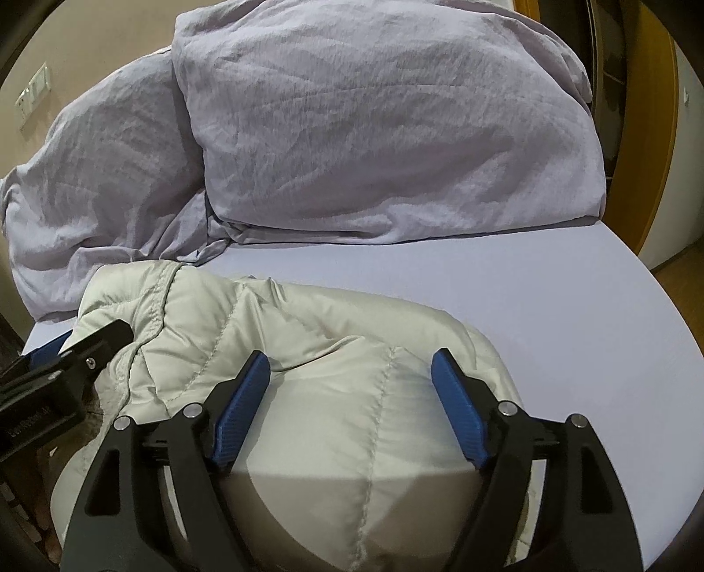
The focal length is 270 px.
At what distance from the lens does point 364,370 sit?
10.9 cm

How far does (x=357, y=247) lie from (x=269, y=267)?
9.8 centimetres

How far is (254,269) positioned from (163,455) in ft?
0.817

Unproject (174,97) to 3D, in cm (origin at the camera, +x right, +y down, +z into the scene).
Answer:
(-22.2, -23.8, 23.3)

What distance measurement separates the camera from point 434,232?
0.273 meters

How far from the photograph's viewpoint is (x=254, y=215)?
288 mm

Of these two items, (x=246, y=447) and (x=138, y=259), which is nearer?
(x=246, y=447)

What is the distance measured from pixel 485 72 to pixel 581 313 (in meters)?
0.249

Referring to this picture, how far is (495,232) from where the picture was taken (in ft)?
0.900

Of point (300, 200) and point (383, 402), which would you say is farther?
point (300, 200)

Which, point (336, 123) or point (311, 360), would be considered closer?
point (311, 360)

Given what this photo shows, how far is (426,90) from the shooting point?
7.69 inches

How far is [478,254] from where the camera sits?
0.828 ft

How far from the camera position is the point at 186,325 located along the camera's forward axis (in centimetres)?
11.0

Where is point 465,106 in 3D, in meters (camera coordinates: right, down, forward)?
(0.110, -0.168, 0.202)

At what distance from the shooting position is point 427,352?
0.121 m

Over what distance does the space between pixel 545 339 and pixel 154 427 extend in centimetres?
24.4
